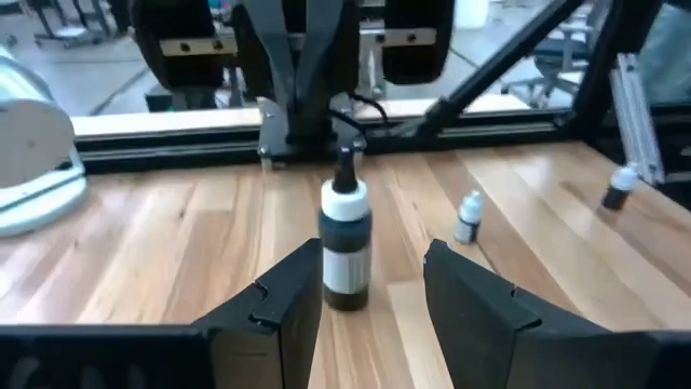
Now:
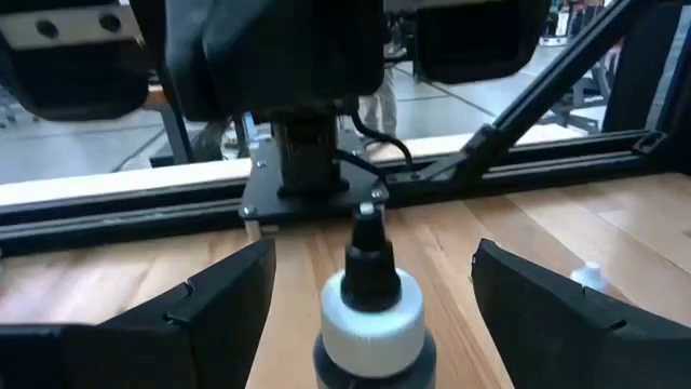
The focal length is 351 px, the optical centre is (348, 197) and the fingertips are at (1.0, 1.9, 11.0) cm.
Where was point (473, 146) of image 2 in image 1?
[432, 113]
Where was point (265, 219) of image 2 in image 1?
[276, 158]
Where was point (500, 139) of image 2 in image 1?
[452, 109]
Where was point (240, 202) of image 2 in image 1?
[256, 144]
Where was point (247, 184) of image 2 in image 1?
[261, 130]
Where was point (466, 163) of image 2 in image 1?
[426, 125]
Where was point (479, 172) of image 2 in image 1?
[435, 132]
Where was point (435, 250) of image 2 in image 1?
[395, 186]
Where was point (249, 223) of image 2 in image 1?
[265, 160]
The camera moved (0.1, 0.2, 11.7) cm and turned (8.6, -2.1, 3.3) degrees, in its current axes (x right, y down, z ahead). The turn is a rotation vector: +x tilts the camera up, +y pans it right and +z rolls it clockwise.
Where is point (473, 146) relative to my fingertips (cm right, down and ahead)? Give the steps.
Match in image 1: (432, 113)
Lens distortion: small
Corrected for the turn = (432, 113) rotated by (-8.6, 2.1, -3.3) degrees = (440, 162)
Parallax in x = 440 - 473 = -33 px
Pixels from centre = 440 - 348 = 92 px
Depth = (focal length · move right - pixels from centre · move ahead) / parallax = (351 · 0.1 - 92 · 11.7) / (-33) = (35.1 - 1076.4) / (-33) = -1041.3 / (-33) = 31.6 cm
Right of the camera = (x - centre x) · depth / focal length = (473 - 348) · 31.6 / 351 = 11.3 cm
Down from the camera = (y - centre y) · depth / focal length = (146 - 197) · 31.6 / 351 = -4.6 cm
From the fingertips = (right, down, depth) - fingertips = (11.3, -4.6, 31.6) - (1.0, 1.9, 11.0) = (10.3, -6.5, 20.6) cm
Would closing now pinch that exact spot? no
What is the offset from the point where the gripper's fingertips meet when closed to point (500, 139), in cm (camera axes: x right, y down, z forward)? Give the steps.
Match in image 1: (452, 109)
Lens distortion: small
Corrected for the turn = (452, 109) rotated by (-8.6, 2.1, -3.3) degrees = (459, 157)
Parallax in x = 459 - 500 = -41 px
Pixels from centre = 459 - 348 = 111 px
Depth = (focal length · move right - pixels from centre · move ahead) / parallax = (351 · 0.1 - 111 · 11.7) / (-41) = (35.1 - 1298.7) / (-41) = -1263.6 / (-41) = 30.8 cm
Right of the camera = (x - centre x) · depth / focal length = (500 - 348) · 30.8 / 351 = 13.3 cm
Down from the camera = (y - centre y) · depth / focal length = (139 - 197) · 30.8 / 351 = -5.1 cm
From the fingertips = (right, down, depth) - fingertips = (13.3, -5.1, 30.8) - (1.0, 1.9, 11.0) = (12.3, -7.0, 19.8) cm
Would closing now pinch that exact spot? no
